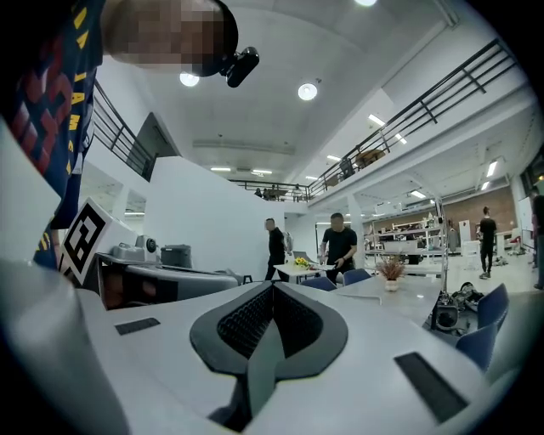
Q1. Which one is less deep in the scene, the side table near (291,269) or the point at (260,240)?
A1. The side table near (291,269) sits closer.

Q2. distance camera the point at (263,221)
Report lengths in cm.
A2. The point at (263,221) sits about 332.5 cm away.

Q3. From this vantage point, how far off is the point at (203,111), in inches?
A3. Its depth is about 138.3 in.

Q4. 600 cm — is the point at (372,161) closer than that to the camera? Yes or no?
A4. yes

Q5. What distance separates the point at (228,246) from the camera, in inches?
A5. Roughly 114.0 in.

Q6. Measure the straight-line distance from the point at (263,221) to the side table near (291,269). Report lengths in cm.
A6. They're about 184.2 cm apart.

